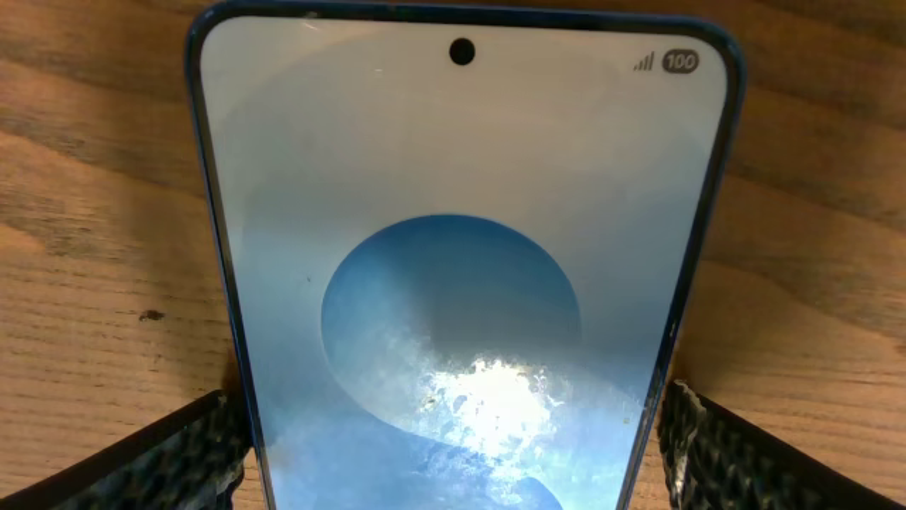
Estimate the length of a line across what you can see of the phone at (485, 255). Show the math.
Physical size ≈ 7.5 cm
Opposite edges: (220, 255), (697, 255)
Size in pixels = 697 - 220 = 477 px
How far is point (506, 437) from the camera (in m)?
0.086
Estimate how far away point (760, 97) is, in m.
0.069
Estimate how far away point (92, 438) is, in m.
0.099
